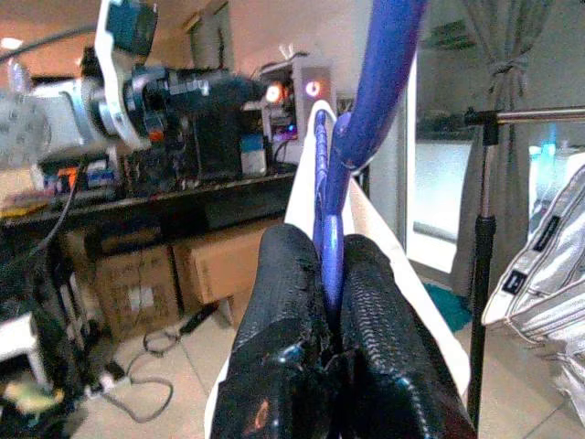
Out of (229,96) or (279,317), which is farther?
(229,96)

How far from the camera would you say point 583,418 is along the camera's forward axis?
1.389 ft

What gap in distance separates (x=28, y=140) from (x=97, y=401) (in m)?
1.34

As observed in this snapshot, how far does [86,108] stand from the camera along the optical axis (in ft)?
1.03

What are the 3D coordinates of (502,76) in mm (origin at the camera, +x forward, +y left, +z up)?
(1285, -739, 488)

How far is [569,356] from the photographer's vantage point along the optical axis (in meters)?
0.41

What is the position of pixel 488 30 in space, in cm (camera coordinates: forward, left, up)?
(127.5, -68.5, 64.5)

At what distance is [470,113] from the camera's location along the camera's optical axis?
65.1 cm

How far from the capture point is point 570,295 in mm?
408

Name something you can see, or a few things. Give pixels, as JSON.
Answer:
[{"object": "purple hanger", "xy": [331, 229]}]

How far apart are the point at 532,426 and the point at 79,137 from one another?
1299mm

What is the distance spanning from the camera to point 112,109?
11.95 inches

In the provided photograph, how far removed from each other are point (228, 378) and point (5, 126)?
0.32m

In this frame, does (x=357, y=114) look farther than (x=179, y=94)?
No

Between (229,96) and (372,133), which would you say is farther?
(229,96)

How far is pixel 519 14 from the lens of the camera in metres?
1.22

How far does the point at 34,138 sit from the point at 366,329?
342 mm

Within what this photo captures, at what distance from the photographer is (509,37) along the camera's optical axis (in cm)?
123.1
